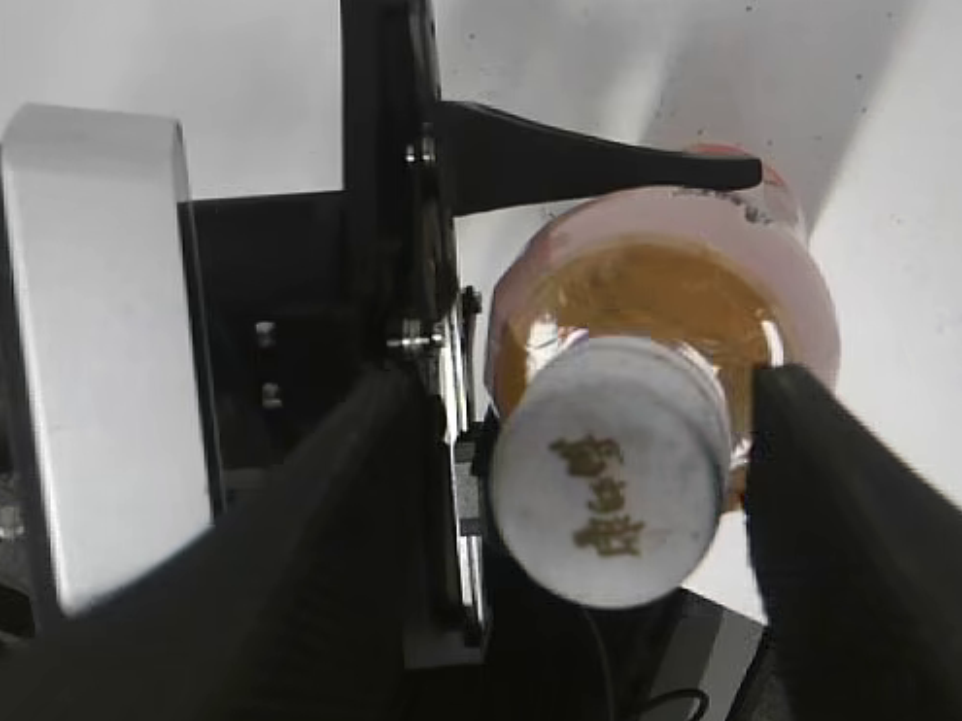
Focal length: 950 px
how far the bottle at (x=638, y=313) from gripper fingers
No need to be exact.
Approximately 1in.

